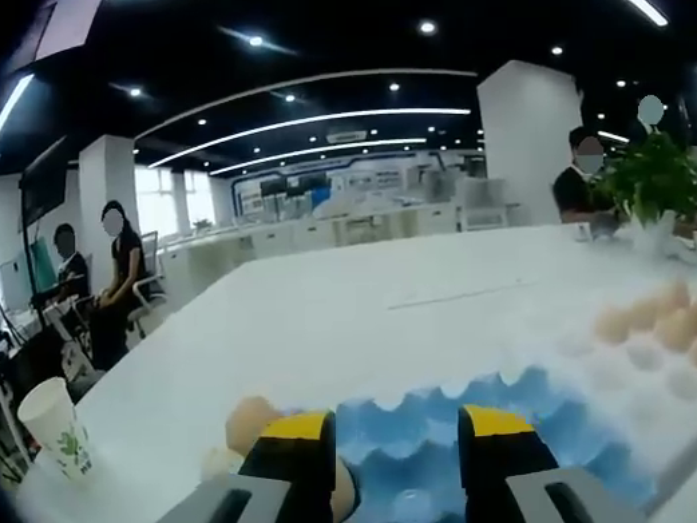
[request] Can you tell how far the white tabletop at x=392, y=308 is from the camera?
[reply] 41.4 cm
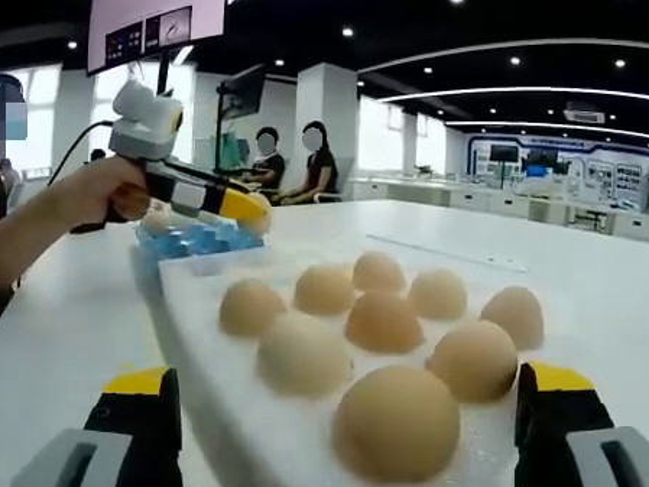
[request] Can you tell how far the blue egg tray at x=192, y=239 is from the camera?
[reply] 32.8 cm
